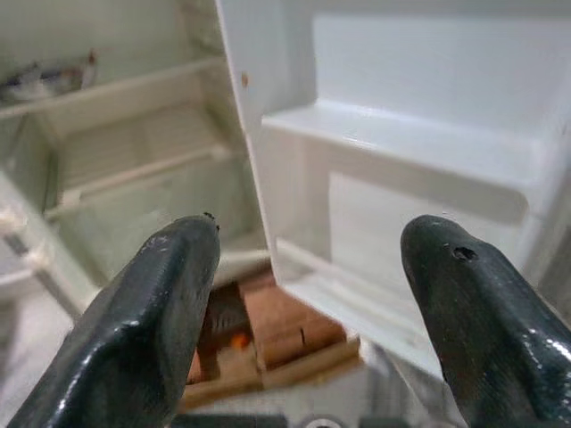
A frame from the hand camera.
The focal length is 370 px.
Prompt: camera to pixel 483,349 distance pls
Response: around 65 millimeters

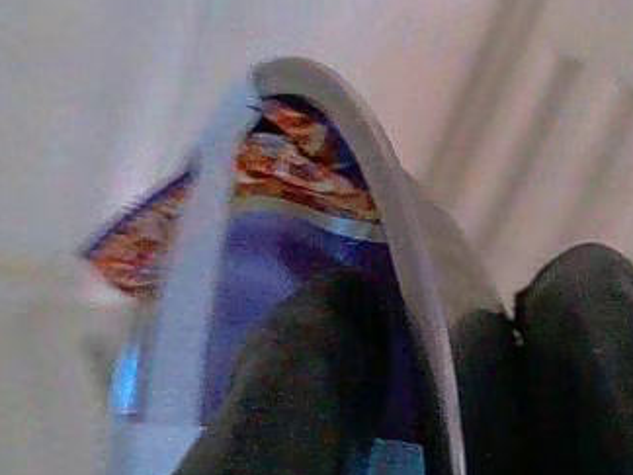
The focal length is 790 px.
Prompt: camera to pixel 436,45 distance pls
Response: around 317 millimeters

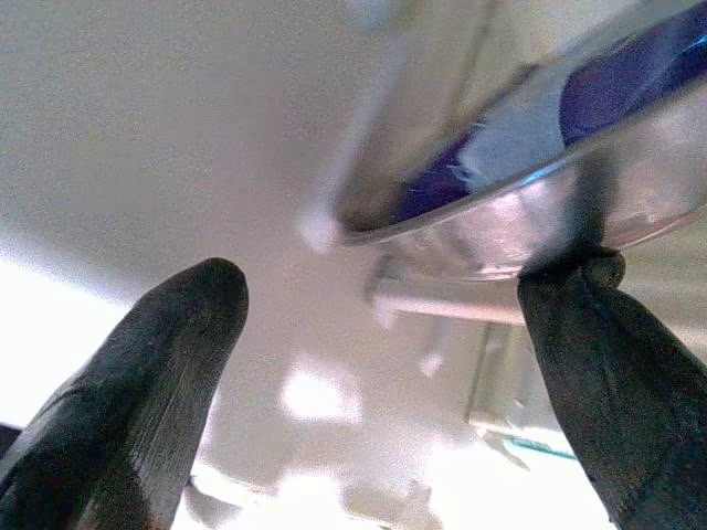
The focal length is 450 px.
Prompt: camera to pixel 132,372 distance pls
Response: around 60 millimeters

